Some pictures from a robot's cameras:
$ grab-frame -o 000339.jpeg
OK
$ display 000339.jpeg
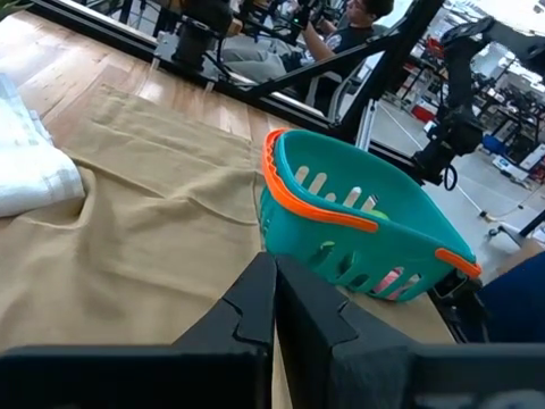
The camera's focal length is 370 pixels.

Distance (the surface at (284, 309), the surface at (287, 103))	76.3 cm.
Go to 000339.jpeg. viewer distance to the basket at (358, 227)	31.8 cm.
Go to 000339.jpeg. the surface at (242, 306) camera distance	7.1 cm.
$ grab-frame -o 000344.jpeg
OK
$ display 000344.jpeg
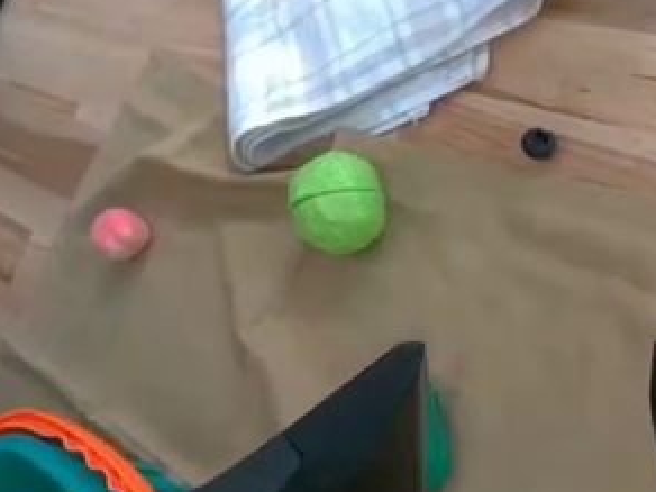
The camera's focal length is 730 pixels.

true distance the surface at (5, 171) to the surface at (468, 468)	46.9 cm.
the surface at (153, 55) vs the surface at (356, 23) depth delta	15.1 cm.
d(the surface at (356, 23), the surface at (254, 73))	7.2 cm.
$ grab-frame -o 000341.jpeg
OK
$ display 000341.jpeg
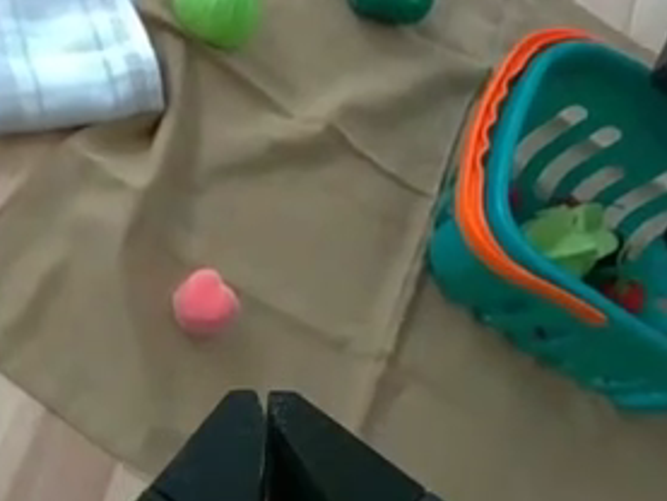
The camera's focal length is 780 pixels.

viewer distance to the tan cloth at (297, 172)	46.4 cm.
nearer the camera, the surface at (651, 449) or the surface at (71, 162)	The surface at (71, 162).
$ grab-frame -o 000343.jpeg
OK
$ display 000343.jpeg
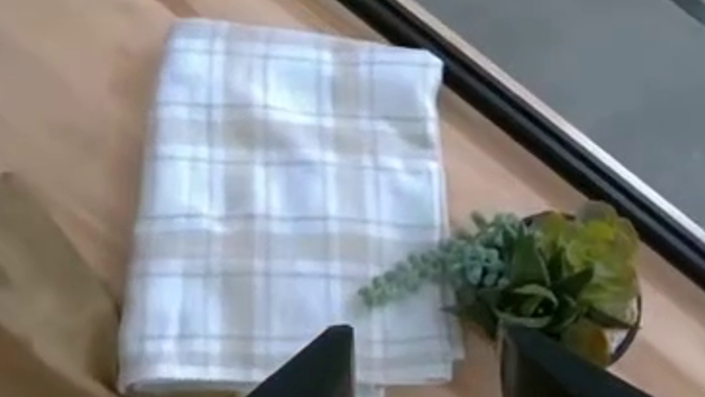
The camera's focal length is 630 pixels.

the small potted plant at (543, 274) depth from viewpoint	34.4 cm.
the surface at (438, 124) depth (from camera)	44.5 cm.
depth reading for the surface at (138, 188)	41.7 cm.
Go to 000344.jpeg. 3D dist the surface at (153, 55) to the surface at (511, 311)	34.4 cm.
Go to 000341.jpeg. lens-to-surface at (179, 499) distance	6.9 cm.
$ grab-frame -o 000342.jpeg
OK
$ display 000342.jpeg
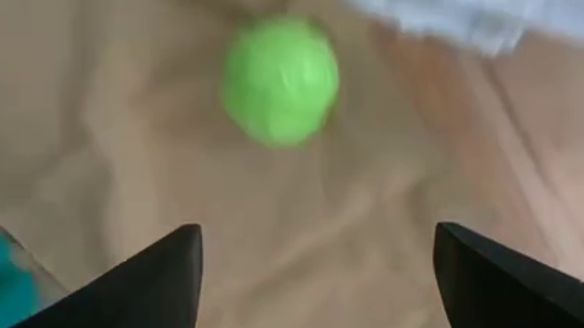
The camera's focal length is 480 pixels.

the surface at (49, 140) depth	24.4 cm.
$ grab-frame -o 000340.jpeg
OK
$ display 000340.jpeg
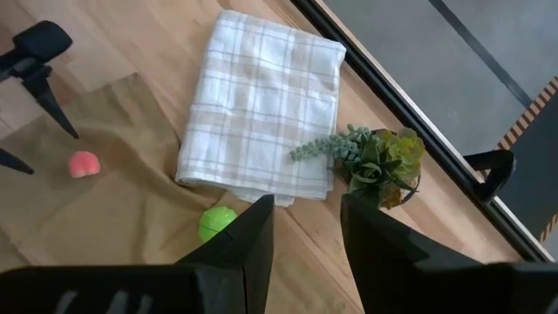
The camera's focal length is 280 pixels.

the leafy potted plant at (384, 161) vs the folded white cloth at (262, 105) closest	The leafy potted plant.
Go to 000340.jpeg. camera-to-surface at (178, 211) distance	36.2 cm.
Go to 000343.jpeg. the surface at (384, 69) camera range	44.1 cm.
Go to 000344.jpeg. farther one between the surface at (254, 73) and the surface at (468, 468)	The surface at (254, 73).
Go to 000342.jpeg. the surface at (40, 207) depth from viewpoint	25.8 cm.
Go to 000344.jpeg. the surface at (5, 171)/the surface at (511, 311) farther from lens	The surface at (5, 171).
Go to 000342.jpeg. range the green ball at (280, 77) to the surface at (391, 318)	15.7 cm.
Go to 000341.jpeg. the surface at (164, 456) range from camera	37.3 cm.
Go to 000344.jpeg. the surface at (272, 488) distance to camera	6.6 cm.
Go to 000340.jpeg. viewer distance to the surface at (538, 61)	170.9 cm.
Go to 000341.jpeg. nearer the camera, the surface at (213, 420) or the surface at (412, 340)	The surface at (213, 420).
